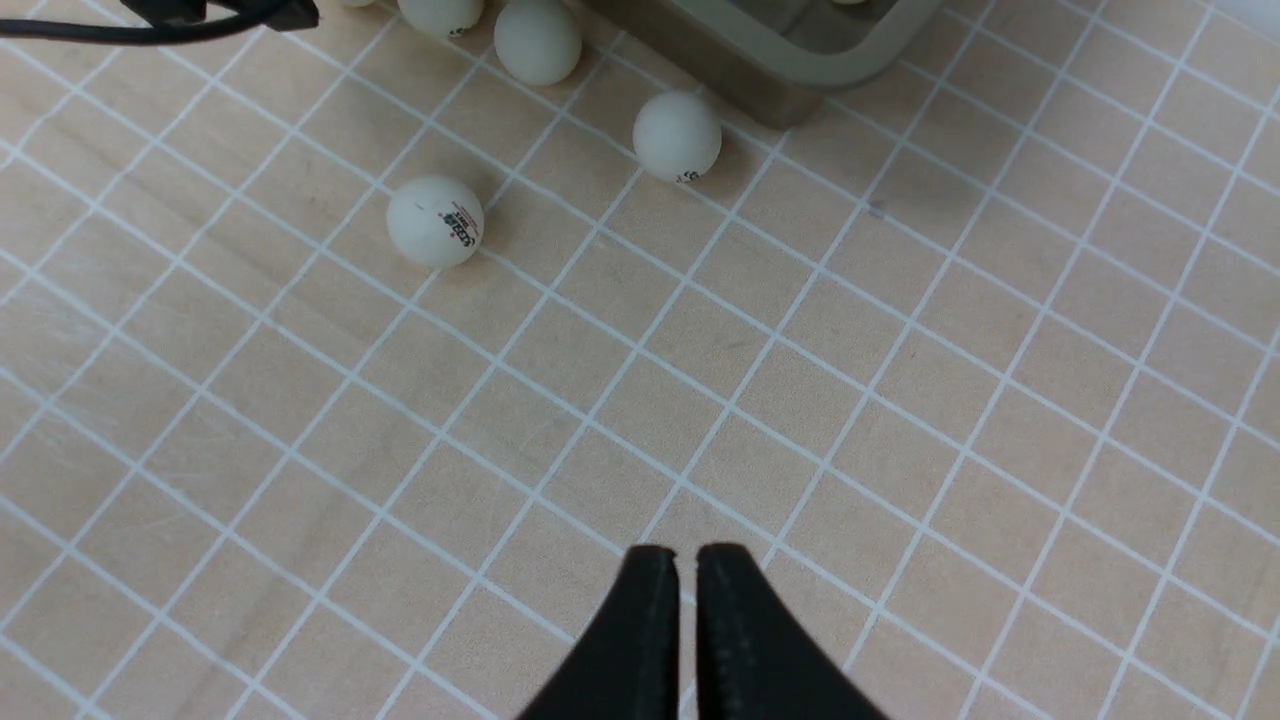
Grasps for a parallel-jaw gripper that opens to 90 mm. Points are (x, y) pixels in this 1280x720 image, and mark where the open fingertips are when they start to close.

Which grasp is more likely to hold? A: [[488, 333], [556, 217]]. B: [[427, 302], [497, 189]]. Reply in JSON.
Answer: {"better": "B", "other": "misses"}

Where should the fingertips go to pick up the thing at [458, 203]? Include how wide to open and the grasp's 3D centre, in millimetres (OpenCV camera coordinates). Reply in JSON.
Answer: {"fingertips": [[376, 261], [506, 213]], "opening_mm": 60, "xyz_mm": [-96, -61, 401]}

